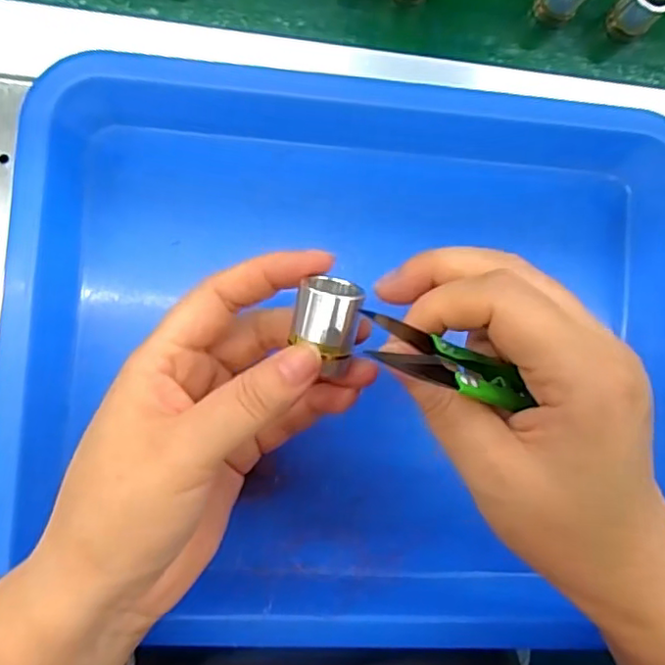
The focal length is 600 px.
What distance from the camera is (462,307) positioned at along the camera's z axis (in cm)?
17.9

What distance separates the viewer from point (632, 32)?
0.331 metres

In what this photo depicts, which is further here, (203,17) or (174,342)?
(203,17)

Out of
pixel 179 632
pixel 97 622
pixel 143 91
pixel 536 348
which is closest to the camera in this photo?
pixel 536 348

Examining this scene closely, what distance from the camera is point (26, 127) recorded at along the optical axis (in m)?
0.261

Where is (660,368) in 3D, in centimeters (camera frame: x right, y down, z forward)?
(16.4, 1.8, 30.1)

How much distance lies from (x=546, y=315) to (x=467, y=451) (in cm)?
4.9

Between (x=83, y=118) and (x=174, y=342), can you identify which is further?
(x=83, y=118)

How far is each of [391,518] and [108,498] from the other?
15.4 centimetres

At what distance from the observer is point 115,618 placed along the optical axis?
199mm

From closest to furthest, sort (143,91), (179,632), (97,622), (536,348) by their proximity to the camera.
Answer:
(536,348)
(97,622)
(179,632)
(143,91)

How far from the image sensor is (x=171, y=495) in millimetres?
187

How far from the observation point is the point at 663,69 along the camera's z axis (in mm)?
340

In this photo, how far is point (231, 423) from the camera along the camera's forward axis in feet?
0.624

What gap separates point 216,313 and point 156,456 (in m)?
0.054

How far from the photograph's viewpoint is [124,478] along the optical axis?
18.5 centimetres

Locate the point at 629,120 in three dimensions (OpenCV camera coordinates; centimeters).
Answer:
(15.1, -10.8, 30.5)

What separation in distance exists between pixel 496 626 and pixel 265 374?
0.179 metres

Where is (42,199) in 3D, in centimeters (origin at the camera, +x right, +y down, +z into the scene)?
(-13.0, -6.0, 26.6)

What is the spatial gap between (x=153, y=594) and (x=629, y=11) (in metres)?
0.364

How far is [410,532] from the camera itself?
11.55 inches

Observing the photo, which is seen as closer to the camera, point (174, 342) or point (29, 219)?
point (174, 342)

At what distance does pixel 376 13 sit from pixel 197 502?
0.282 metres
